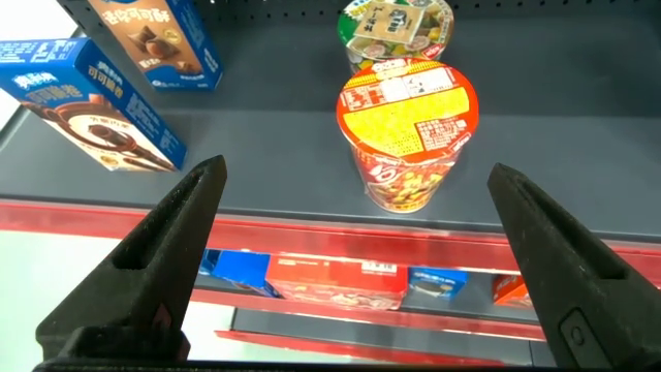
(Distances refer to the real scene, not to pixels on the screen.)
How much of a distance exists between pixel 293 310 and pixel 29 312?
51.35 inches

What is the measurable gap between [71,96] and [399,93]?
253 millimetres

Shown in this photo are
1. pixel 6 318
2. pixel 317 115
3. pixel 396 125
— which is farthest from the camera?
pixel 6 318

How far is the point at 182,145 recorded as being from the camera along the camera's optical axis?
1.194ft

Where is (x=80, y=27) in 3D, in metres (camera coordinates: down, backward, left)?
(-0.253, -0.510, 0.390)

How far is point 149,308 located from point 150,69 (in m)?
0.409

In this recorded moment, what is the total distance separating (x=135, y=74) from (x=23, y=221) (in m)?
0.225

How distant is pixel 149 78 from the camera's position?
0.413 meters

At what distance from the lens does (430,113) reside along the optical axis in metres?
0.222

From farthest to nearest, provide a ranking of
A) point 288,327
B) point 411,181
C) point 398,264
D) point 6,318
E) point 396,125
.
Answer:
point 6,318
point 288,327
point 398,264
point 411,181
point 396,125

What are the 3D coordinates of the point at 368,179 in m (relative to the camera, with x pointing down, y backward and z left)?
(-0.009, -0.259, -0.028)

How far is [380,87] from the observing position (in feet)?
0.780

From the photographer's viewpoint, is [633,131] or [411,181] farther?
[633,131]

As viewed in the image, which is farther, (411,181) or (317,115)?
(317,115)

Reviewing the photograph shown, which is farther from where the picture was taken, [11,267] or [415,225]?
[11,267]

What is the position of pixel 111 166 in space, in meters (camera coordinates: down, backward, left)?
(-0.027, -0.365, 0.243)

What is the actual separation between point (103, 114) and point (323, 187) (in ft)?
0.659

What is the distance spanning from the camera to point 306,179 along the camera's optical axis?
0.336 meters

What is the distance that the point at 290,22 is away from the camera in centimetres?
46.7

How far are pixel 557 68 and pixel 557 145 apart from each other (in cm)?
11.1

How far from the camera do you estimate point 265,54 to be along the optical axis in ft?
1.454

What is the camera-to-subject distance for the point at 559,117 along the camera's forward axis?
33.9cm

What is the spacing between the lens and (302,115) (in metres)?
0.381
